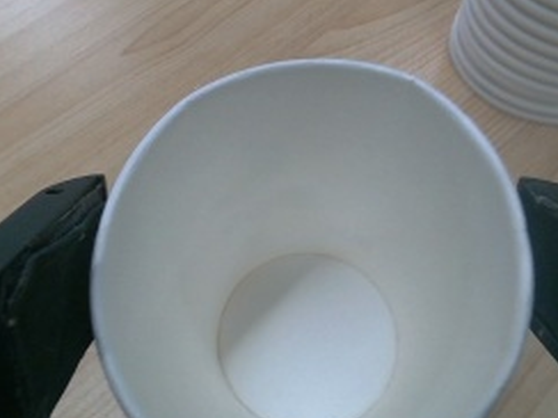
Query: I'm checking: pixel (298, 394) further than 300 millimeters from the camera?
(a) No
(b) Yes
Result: (a)
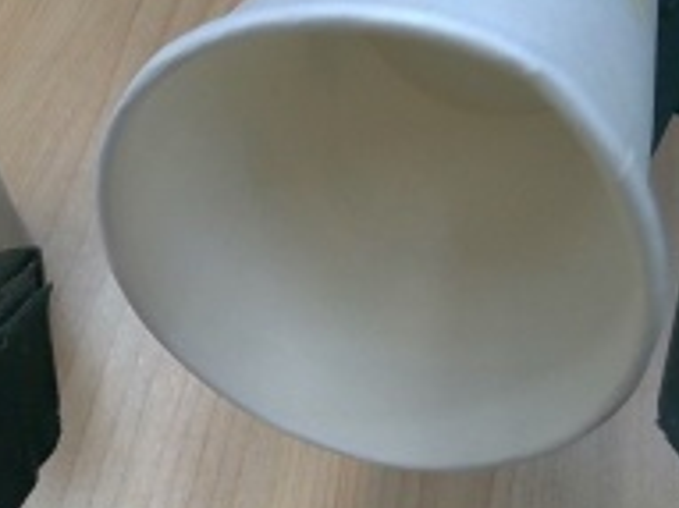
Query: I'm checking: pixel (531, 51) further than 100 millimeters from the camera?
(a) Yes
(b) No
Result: (b)
